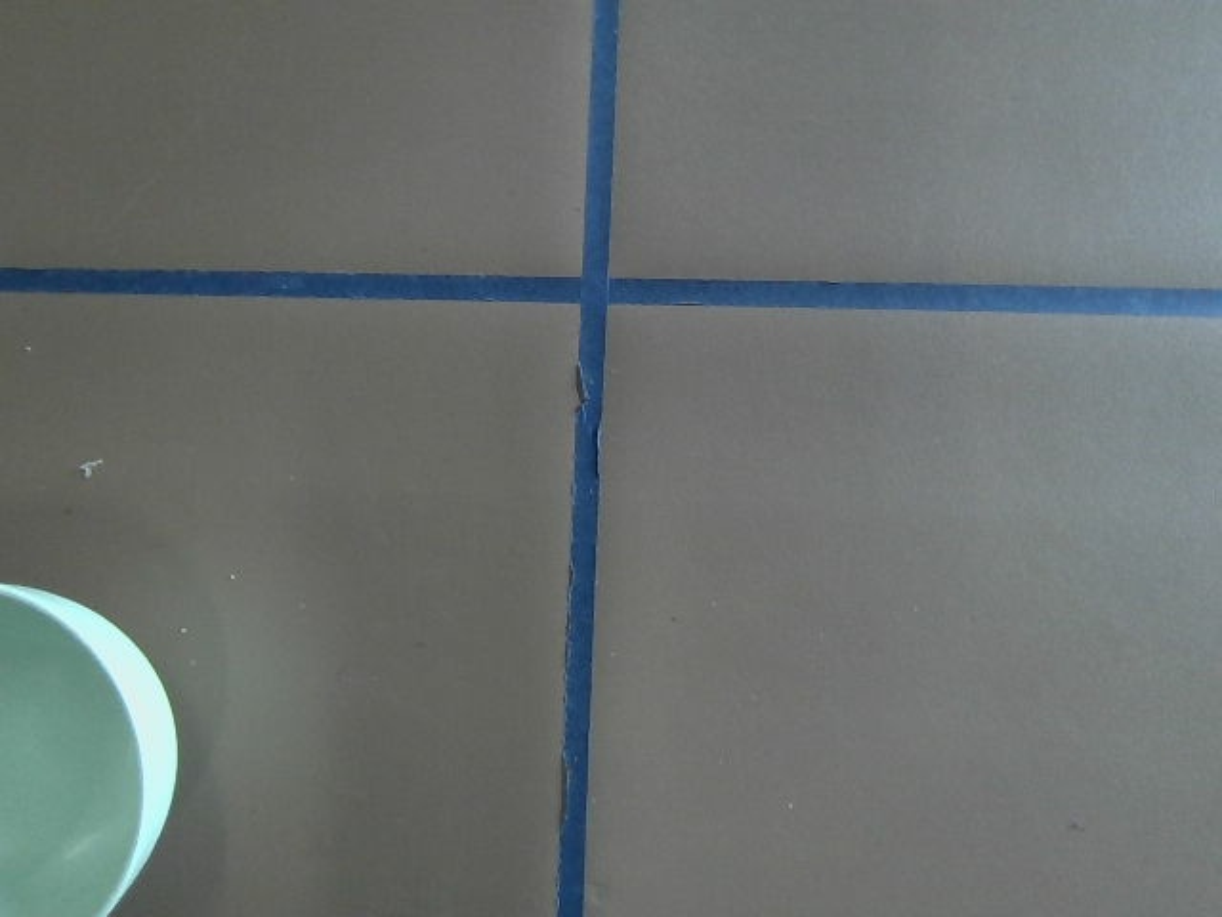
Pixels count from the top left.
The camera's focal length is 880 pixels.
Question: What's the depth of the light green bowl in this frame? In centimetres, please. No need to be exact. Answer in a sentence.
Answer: The camera is 35 cm from the light green bowl.

